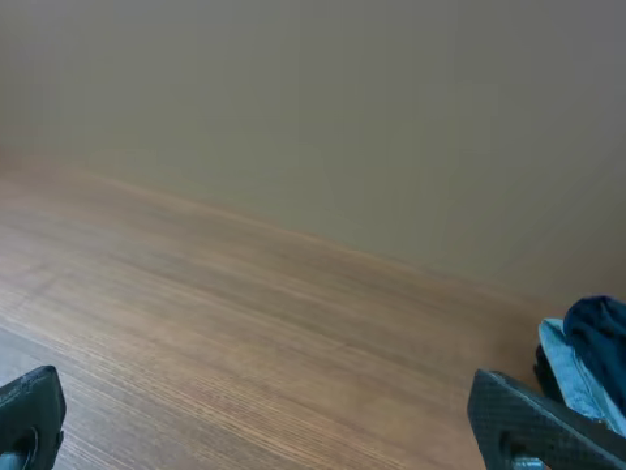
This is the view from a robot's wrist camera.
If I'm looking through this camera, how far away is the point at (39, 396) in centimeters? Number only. 8.0
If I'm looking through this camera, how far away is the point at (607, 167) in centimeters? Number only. 52.2
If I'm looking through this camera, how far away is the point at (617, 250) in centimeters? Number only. 55.0
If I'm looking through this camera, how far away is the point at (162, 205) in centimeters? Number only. 66.3
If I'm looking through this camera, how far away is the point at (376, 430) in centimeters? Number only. 33.7
